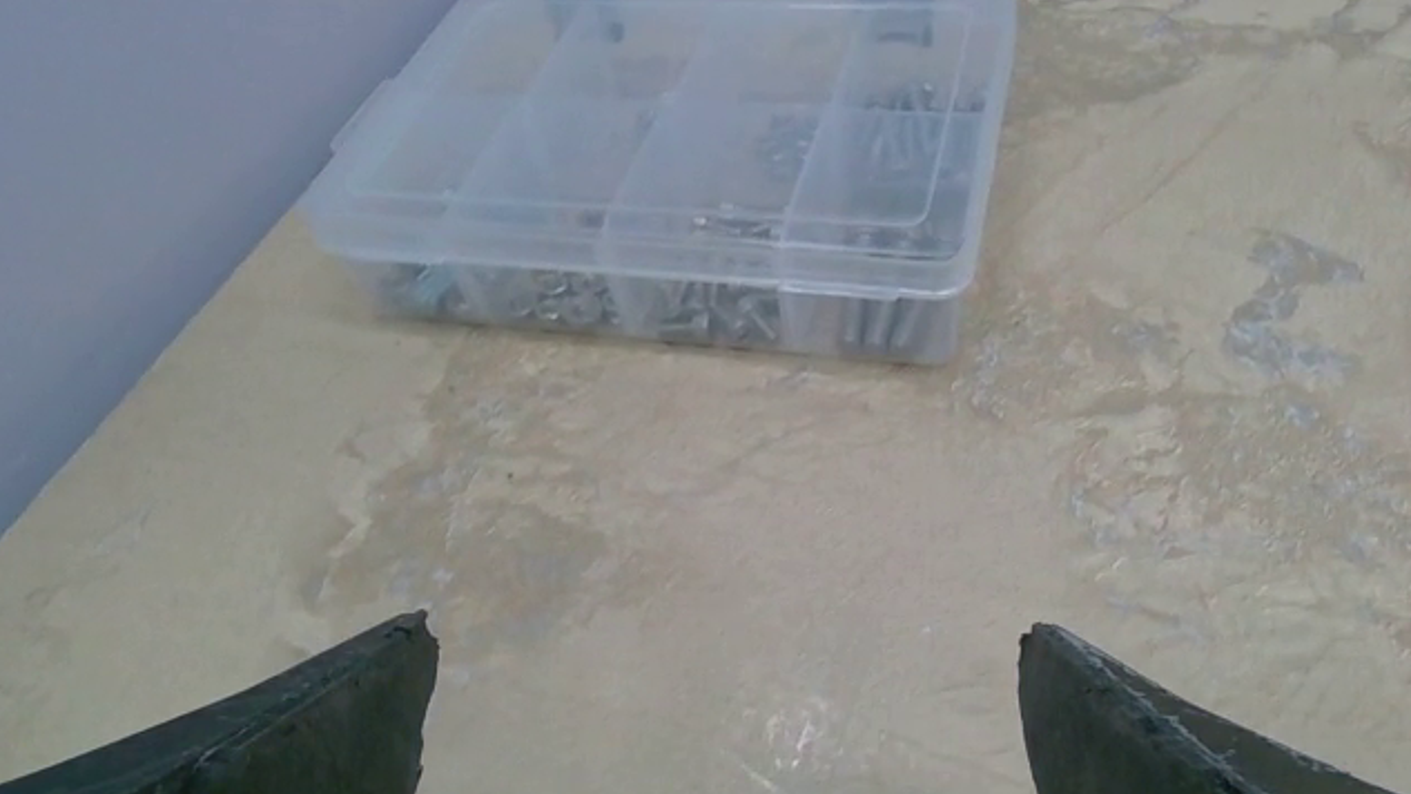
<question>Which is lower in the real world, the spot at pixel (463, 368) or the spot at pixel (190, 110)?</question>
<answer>It's the spot at pixel (463, 368).</answer>
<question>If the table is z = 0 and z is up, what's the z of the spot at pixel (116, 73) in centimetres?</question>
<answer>Its height is 6.6 centimeters.</answer>
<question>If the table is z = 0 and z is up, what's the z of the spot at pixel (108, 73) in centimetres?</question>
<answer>It's 6.7 centimeters up.</answer>
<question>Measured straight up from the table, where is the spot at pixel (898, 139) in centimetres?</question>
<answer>It's 3.9 centimeters up.</answer>
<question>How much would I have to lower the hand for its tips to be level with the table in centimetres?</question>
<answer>I'd estimate 7.3 centimeters.</answer>
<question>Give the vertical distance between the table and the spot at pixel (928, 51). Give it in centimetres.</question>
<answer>It's 4.0 centimeters up.</answer>
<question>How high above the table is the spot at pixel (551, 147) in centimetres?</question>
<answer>Its height is 4.0 centimeters.</answer>
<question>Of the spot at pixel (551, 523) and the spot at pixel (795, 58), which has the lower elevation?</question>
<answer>The spot at pixel (551, 523) is lower.</answer>
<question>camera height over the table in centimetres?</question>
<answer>The camera is at 20.6 centimeters.</answer>
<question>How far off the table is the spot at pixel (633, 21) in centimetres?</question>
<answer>Its height is 4.4 centimeters.</answer>
